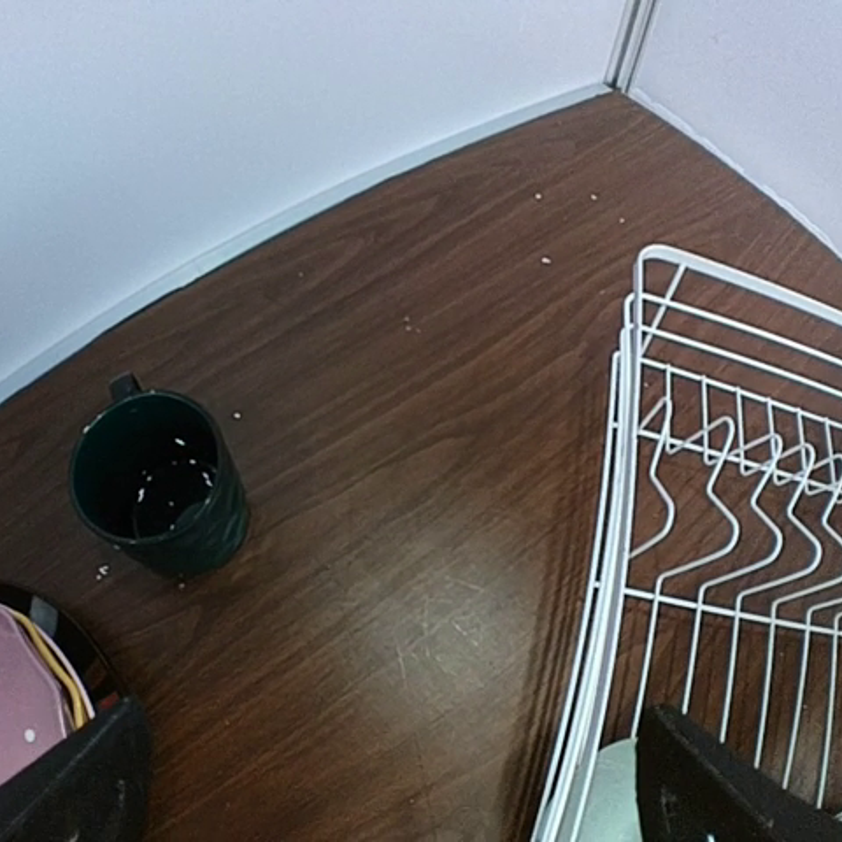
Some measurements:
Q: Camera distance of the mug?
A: 35.3 centimetres
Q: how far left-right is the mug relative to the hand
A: left 15.0 centimetres
